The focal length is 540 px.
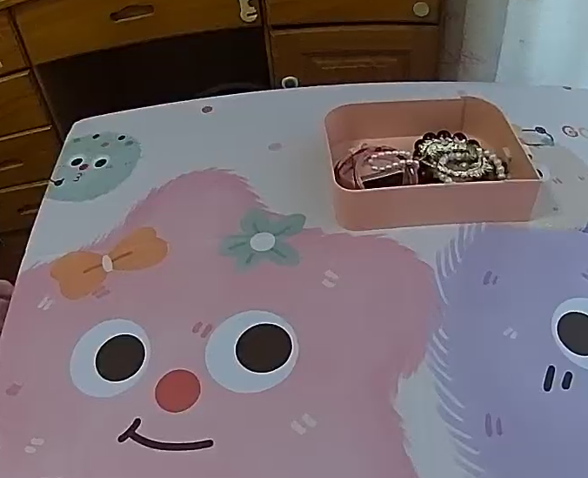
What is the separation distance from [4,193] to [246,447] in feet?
3.905

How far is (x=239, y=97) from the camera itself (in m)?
0.621

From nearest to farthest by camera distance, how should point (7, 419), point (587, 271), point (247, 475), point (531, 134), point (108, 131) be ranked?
point (247, 475) < point (7, 419) < point (587, 271) < point (531, 134) < point (108, 131)

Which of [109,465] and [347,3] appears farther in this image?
[347,3]

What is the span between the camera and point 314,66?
1.056m

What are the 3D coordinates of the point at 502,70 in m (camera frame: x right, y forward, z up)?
(0.297, 0.714, 0.254)

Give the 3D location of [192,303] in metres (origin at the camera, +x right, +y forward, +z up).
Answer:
(-0.081, 0.421, -0.050)

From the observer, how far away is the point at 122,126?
1.983 ft

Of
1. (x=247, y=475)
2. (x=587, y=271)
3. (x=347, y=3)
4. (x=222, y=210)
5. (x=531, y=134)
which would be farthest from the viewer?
(x=347, y=3)

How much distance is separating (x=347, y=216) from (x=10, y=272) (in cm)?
119.1

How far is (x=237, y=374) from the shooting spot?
0.375 metres

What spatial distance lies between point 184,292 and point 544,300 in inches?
11.48

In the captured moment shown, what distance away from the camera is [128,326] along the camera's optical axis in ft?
1.349

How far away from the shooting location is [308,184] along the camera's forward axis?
504 millimetres

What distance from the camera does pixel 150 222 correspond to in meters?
0.489

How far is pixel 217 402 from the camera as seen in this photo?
36.0 centimetres

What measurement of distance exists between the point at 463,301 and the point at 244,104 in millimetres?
346

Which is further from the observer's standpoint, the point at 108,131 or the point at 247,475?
the point at 108,131

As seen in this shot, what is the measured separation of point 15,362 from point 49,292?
72mm

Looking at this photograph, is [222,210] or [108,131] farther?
[108,131]

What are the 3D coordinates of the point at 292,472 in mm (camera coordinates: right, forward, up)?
(-1, 322, -149)

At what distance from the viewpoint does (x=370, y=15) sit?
970mm

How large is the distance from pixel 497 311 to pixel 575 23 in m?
0.462
